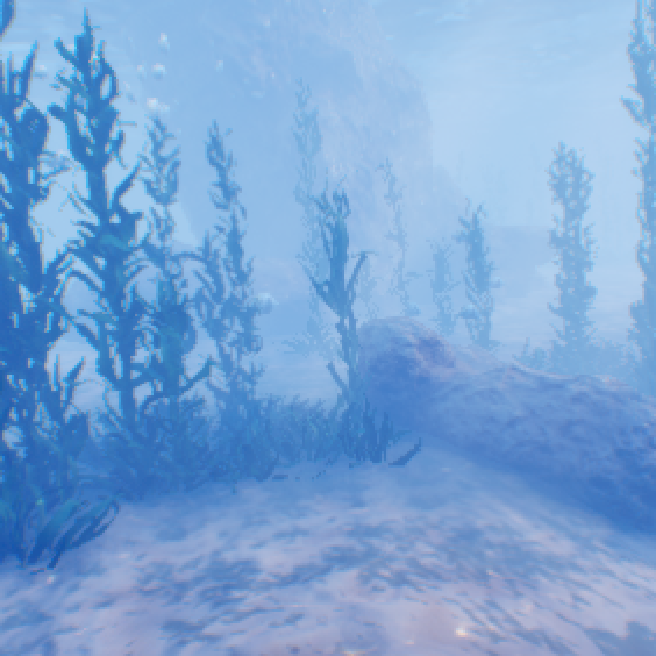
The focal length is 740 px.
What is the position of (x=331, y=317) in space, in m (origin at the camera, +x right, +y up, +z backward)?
(0.19, 0.38, -27.66)

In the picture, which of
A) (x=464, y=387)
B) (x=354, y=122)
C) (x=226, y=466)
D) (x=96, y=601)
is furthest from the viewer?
(x=354, y=122)

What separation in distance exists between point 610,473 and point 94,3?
26590mm

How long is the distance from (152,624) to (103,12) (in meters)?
28.9

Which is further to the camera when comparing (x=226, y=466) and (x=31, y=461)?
(x=226, y=466)

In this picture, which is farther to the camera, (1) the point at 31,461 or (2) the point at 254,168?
(2) the point at 254,168

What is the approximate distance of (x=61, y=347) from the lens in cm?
2776

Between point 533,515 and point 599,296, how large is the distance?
2146 cm

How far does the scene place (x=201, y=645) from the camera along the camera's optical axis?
536 cm

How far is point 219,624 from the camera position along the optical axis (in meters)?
5.93

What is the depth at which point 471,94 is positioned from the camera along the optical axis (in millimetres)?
56431

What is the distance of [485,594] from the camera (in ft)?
22.2

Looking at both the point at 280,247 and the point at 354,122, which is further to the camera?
the point at 280,247

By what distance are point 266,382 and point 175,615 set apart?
1143 centimetres

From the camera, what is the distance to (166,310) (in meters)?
10.5

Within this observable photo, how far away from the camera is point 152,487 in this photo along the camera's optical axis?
10.6m

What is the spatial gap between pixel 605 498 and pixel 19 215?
355 inches

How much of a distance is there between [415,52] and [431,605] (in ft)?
129

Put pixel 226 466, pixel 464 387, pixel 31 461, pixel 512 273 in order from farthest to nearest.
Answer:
pixel 512 273 > pixel 464 387 > pixel 226 466 > pixel 31 461

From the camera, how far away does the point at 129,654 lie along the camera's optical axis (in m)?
5.74

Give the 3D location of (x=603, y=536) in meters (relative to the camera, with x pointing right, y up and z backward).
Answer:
(3.60, -2.71, -9.52)

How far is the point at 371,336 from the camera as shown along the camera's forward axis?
13728 millimetres

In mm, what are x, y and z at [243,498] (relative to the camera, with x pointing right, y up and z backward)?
(-1142, -2354, -10246)
